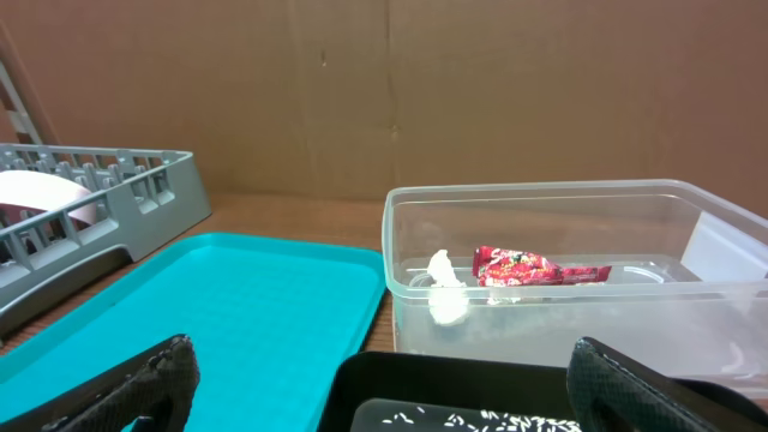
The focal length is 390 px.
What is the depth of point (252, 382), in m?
0.320
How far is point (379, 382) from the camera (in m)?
0.297
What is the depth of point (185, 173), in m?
0.590
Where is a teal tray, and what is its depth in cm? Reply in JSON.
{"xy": [270, 299], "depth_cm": 42.1}
